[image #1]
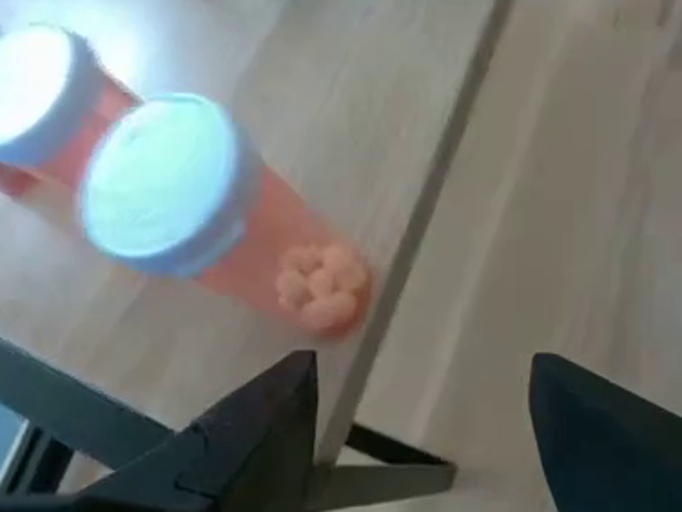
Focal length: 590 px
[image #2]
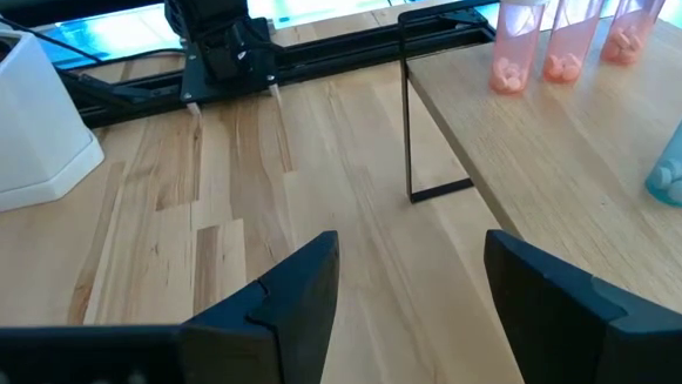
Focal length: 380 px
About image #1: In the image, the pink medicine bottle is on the left.
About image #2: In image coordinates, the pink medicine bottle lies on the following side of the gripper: right.
